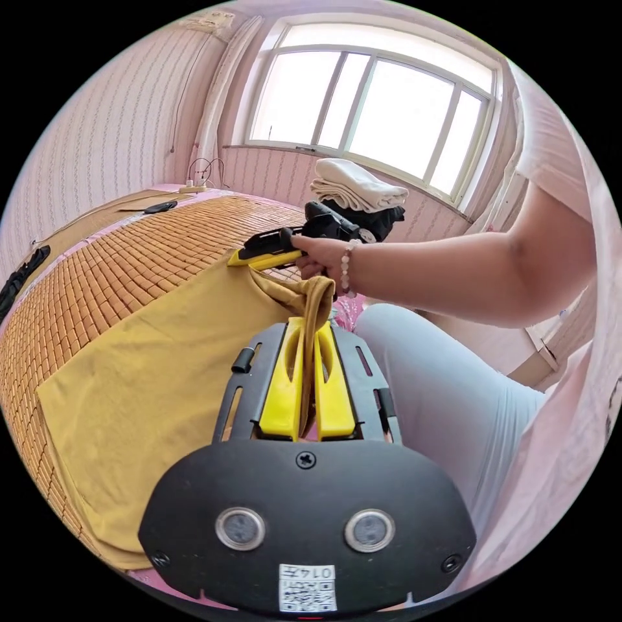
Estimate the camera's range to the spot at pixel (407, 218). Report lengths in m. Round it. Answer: Around 1.14 meters.
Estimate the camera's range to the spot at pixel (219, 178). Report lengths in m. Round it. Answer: Around 1.44 meters.
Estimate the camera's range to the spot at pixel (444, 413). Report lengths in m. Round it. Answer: Around 0.16 meters.
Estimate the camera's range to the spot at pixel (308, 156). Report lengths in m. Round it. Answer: Around 1.13 meters.
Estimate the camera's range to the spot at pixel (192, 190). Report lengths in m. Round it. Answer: Around 0.89 meters.
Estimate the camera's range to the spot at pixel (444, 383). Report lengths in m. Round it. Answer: Around 0.18 meters.
